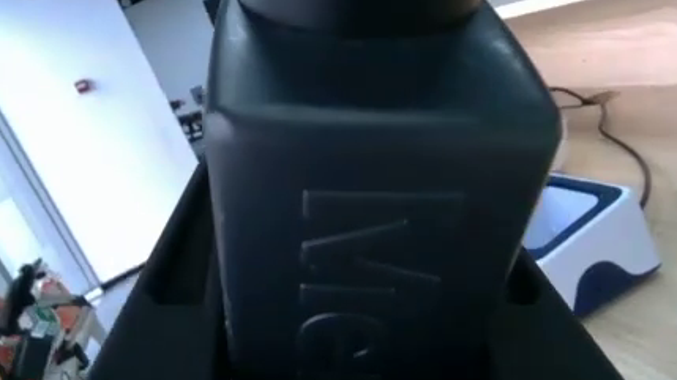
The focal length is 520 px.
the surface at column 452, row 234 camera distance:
6 cm
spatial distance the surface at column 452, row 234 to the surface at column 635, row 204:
38 cm
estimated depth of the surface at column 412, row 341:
7 cm
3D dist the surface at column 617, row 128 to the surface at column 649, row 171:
14 cm
